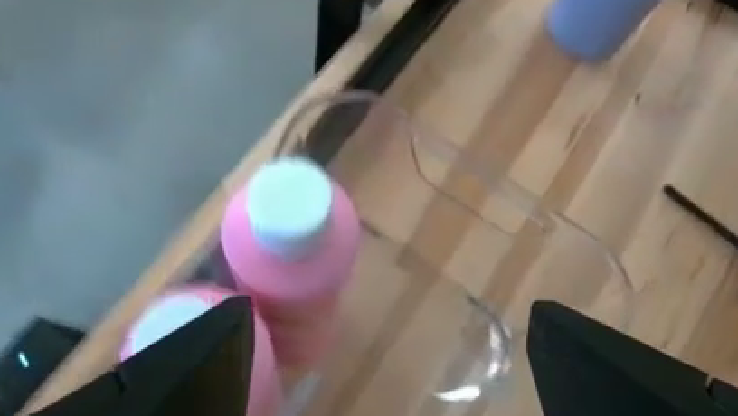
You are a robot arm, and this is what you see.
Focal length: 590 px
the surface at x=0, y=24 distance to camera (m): 1.381
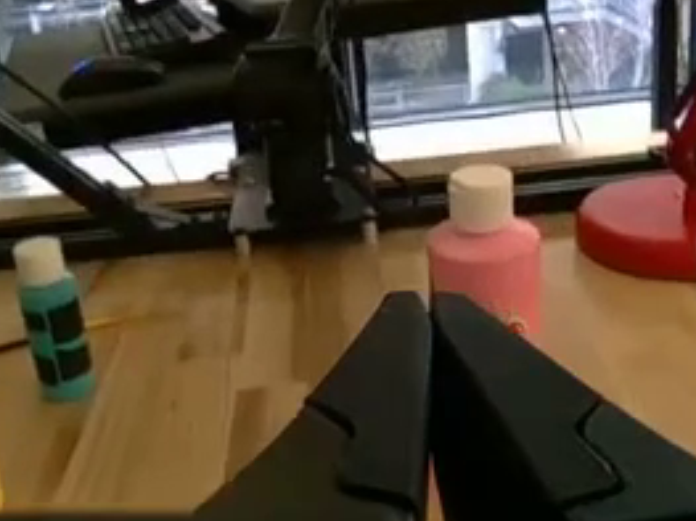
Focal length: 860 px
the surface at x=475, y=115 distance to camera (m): 3.600
